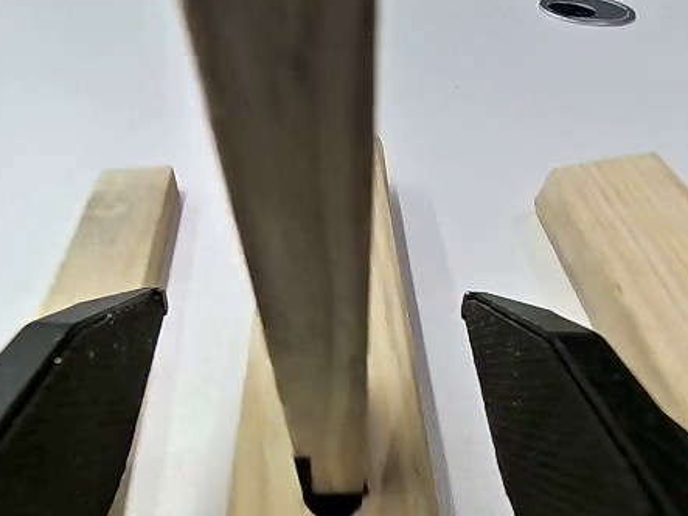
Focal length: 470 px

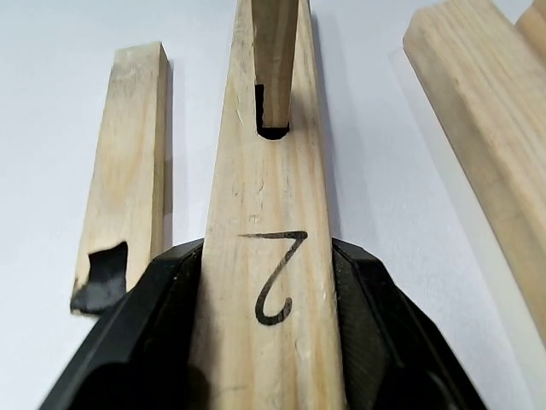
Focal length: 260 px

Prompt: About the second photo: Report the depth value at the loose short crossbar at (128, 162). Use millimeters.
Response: roughly 105 mm

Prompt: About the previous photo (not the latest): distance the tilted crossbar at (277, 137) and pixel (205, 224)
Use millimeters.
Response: roughly 125 mm

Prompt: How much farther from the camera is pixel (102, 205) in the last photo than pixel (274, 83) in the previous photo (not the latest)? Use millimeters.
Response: 58 mm

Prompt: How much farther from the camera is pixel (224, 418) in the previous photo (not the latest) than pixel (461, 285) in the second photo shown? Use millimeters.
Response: 23 mm

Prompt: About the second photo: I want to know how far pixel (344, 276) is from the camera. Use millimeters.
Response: roughly 76 mm

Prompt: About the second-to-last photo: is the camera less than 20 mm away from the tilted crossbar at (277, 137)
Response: nope

